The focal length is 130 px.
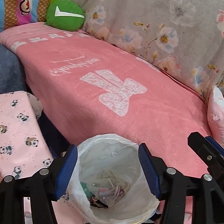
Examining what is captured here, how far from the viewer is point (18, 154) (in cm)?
24.4

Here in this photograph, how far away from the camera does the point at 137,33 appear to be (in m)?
0.807

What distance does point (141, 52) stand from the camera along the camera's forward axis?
0.890m

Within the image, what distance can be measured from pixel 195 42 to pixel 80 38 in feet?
2.630

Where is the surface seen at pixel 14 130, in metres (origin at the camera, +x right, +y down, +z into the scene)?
(-0.260, 0.050, 0.279)

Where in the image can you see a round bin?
(85, 188)

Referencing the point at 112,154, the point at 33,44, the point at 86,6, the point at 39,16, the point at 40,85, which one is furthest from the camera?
the point at 86,6

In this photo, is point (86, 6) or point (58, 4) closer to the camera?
point (58, 4)

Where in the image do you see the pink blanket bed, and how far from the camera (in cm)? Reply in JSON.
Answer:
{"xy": [106, 92], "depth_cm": 46.7}

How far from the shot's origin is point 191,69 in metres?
0.742

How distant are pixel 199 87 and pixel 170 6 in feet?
1.936

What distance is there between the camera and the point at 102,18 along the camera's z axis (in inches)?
33.47

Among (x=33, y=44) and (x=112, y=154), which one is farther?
(x=33, y=44)

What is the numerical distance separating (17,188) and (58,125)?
491mm

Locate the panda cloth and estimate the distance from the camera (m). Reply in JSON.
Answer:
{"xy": [6, 122], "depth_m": 0.282}

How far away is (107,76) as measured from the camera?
55.4 cm

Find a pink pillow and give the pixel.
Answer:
[222, 122]

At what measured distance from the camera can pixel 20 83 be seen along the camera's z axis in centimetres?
60.9

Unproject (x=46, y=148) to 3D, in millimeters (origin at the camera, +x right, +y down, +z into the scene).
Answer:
(-163, 93, 293)

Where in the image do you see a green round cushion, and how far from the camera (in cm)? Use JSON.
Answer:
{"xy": [65, 15], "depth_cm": 82.7}

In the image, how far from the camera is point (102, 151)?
395 mm

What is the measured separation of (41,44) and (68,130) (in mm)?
500
